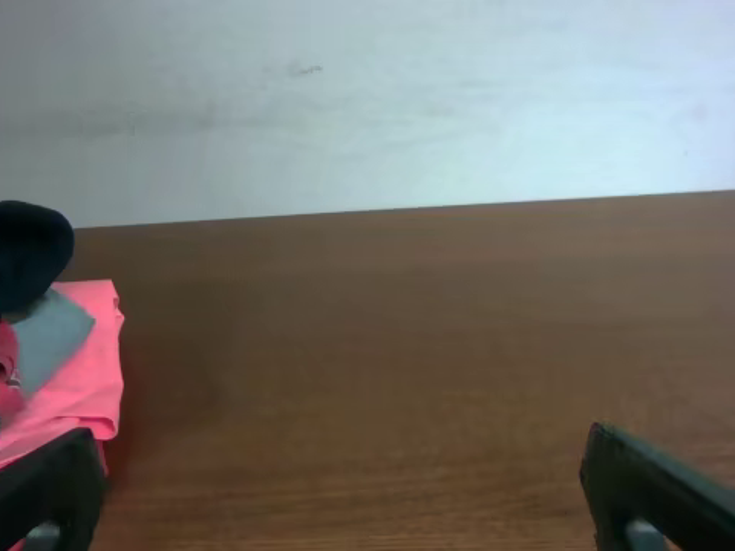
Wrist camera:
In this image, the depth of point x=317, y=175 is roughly 61.3 centimeters.
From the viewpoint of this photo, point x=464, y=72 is 56.5 centimeters away.
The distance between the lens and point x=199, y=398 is 35.1 centimeters.
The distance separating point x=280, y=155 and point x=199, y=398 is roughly 34.3 centimeters.
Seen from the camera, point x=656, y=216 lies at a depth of 58.6 centimeters.
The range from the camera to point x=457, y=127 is 59.3 centimeters.
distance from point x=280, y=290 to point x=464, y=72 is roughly 32.2 centimeters
